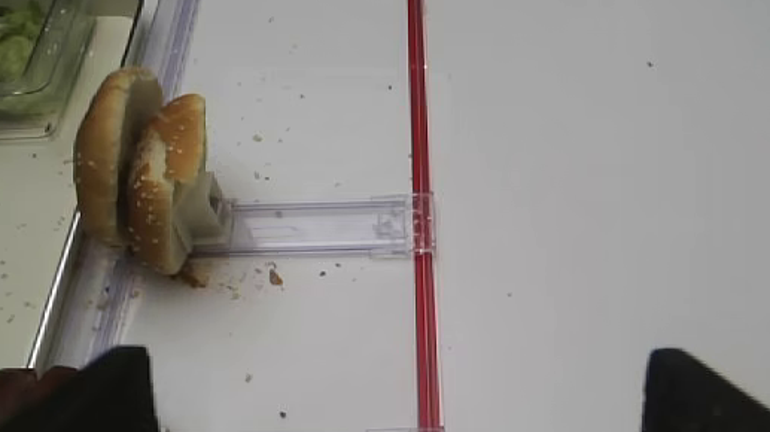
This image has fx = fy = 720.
Which way is the red strip from the gripper, left or right?

Right

Determine the axial distance between the fingertips and the red strip.

~21.0 cm

